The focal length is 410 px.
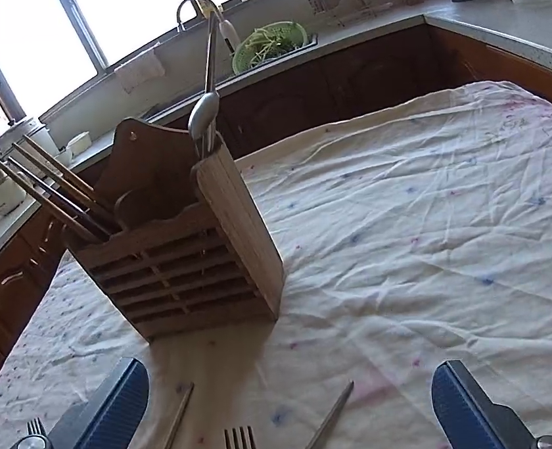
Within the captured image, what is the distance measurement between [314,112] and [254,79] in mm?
217

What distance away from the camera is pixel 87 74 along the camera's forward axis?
1.96 metres

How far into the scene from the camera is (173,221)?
28.3 centimetres

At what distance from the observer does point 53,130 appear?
1968 mm

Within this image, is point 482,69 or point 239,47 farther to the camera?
point 239,47

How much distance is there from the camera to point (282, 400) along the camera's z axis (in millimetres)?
250

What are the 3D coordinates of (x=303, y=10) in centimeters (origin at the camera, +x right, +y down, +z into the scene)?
(11.2, -90.8, 154.1)

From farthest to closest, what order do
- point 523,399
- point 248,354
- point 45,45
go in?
point 45,45
point 248,354
point 523,399

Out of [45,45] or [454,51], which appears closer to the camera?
[454,51]

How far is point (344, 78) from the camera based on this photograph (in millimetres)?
1186

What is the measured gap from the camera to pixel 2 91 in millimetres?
1954

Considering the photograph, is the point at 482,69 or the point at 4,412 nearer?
the point at 4,412

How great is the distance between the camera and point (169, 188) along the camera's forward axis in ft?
1.10

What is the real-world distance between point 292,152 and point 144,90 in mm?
1501

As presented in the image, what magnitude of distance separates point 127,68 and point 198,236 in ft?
5.77

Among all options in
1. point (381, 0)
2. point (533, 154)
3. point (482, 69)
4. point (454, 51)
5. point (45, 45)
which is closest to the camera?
point (533, 154)

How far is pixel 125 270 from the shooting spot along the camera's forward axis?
1.037 ft

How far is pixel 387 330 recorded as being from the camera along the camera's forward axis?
26.1cm

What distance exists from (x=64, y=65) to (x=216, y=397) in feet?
7.44

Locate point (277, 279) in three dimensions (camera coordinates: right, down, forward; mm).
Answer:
(1, 47, 343)

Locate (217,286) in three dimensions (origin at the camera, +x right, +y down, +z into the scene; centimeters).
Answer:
(-4.6, 4.9, 31.3)

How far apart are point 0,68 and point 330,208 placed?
2491 millimetres

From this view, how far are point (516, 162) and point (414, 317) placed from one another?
0.21 m
